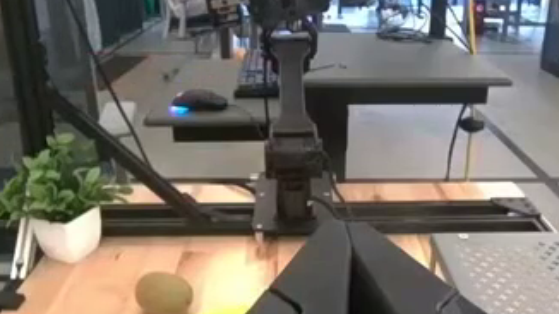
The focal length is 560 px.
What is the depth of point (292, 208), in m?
0.849
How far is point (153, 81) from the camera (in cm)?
482.9
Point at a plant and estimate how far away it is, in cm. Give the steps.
Location: (59, 186)
Endpoints: (23, 161), (74, 218)
Apparent size = sqrt((74 - 23)^2 + (218 - 161)^2) = 76 px
True size ≈ 10.0 cm
Distance = focal length * true size / apparent size = 560 * 10.0 / 76 = 73.7 cm
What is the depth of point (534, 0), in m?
5.836
